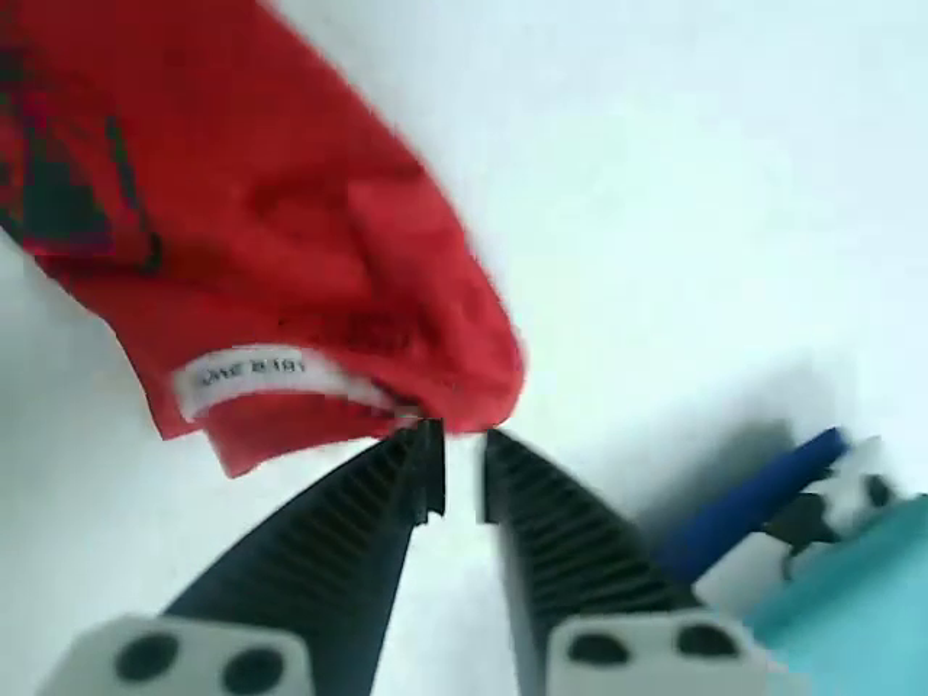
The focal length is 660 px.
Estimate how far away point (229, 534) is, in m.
0.23
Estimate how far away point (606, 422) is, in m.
0.25
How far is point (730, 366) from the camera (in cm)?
25.4
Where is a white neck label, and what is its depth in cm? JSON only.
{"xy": [247, 374], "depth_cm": 21.9}
